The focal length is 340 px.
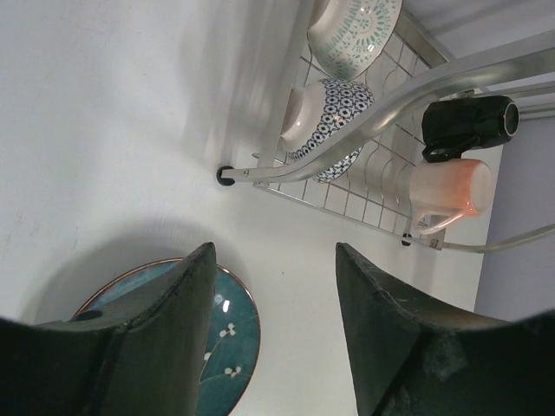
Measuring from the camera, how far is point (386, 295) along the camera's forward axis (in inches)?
3.45

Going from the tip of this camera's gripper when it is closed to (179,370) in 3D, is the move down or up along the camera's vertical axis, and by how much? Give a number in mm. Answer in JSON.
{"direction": "down", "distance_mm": 26}

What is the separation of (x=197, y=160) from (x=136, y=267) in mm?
130

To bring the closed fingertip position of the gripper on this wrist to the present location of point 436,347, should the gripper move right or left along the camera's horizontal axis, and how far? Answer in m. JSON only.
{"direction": "right", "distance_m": 0.027}

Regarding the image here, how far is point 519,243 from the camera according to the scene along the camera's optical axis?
18.19 inches

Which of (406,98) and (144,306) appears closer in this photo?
(144,306)

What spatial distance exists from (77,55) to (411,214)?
1.805ft

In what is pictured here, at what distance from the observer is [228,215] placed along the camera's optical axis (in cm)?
40.3

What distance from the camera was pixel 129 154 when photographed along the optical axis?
1.094 feet

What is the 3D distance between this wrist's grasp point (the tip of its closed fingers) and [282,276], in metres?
0.318

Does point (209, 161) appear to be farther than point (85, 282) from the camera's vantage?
Yes

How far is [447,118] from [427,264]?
0.301 meters

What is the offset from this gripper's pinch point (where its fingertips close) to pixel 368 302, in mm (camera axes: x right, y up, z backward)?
(27, -8, 55)

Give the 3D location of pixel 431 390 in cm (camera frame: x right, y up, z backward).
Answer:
(2.8, -3.4, -6.2)

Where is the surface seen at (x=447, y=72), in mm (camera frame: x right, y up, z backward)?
(92, 75, -184)

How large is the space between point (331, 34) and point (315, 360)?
0.438 m

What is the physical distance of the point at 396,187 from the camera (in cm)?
57.4

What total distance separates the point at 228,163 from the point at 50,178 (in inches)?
6.98

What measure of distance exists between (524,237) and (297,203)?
31.4cm

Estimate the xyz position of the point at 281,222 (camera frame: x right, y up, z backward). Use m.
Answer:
(0.002, -0.018, -0.450)

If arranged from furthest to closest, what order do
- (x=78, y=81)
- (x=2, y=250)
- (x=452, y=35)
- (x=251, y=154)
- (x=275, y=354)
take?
(x=452, y=35), (x=275, y=354), (x=251, y=154), (x=78, y=81), (x=2, y=250)

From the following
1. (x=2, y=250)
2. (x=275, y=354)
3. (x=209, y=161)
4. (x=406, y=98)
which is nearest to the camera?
(x=406, y=98)

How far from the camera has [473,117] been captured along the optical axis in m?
0.480

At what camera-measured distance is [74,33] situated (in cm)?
29.8

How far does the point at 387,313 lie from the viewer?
78 millimetres

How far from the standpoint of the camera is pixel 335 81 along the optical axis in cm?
33.5

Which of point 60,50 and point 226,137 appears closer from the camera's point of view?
point 60,50
